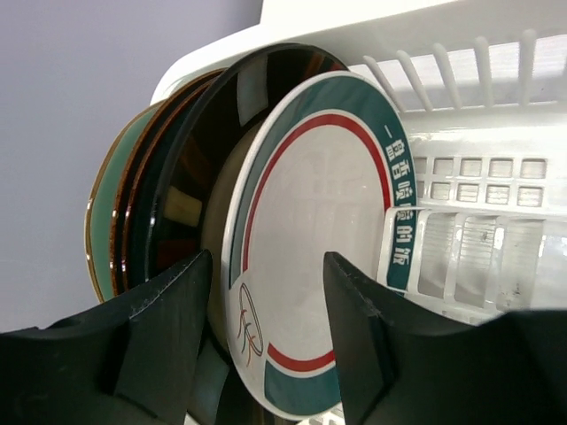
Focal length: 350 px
Say which is more distant from the camera: the surface at (401, 63) or the surface at (458, 131).
The surface at (458, 131).

Which lies at the greater depth: the surface at (400, 138) or the surface at (321, 263)?
The surface at (400, 138).

I need to know which of the surface at (302, 172) and the surface at (36, 149) is farther from the camera.
It would be the surface at (36, 149).

i need the depth for the surface at (47, 268)
No need to be exact.
30 cm or so.

Now find how far the surface at (400, 138) is from the surface at (302, 172). No need to be exact.
Around 10 cm.

